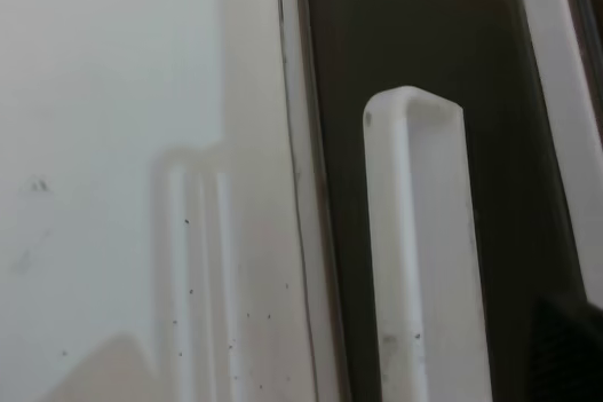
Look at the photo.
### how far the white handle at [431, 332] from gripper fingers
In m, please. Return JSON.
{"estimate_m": 0.058}

